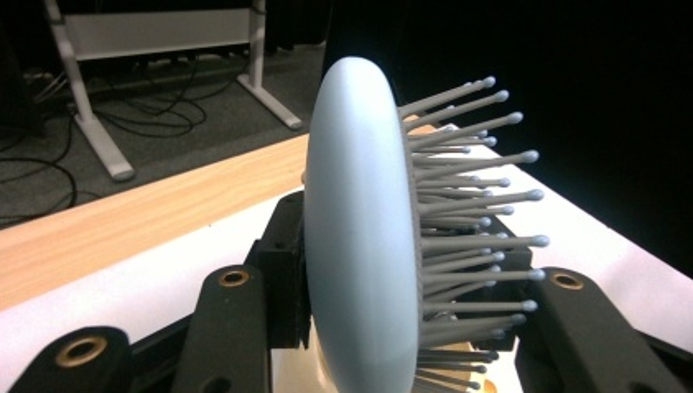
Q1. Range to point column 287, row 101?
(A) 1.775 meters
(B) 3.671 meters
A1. (A) 1.775 meters

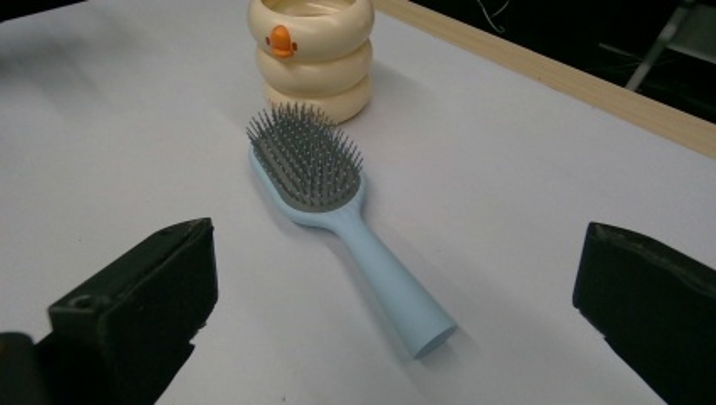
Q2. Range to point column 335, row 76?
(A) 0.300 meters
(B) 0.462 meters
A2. (A) 0.300 meters

